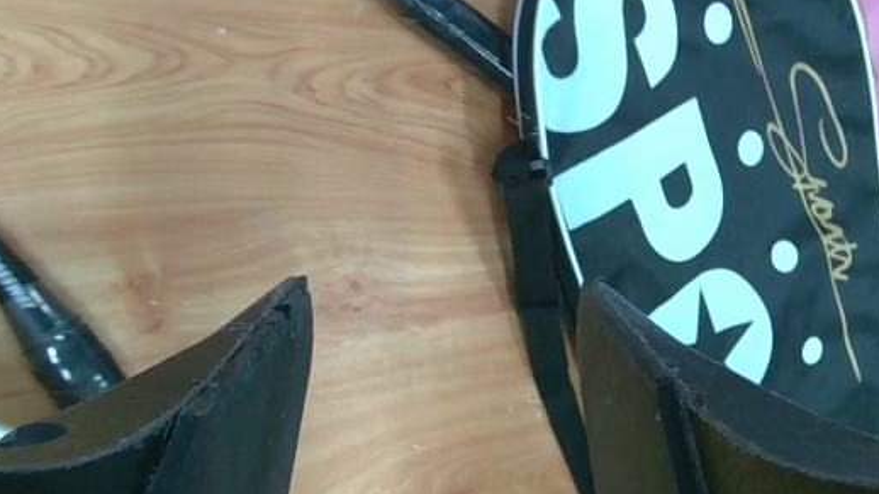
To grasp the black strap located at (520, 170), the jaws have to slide right.
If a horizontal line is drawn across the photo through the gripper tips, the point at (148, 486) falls below it.
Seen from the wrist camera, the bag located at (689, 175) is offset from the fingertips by 12.8cm right.
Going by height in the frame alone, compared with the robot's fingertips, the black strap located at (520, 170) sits higher.
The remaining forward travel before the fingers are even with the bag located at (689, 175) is 17.8cm.
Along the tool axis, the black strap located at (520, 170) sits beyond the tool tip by 14.8cm.
